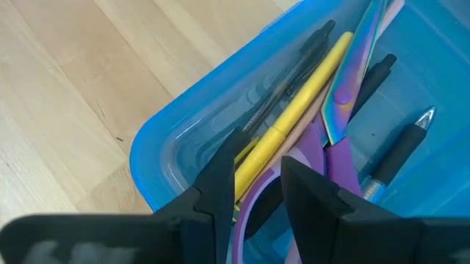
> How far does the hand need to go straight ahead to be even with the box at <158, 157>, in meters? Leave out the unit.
0.032
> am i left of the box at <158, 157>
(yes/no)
no
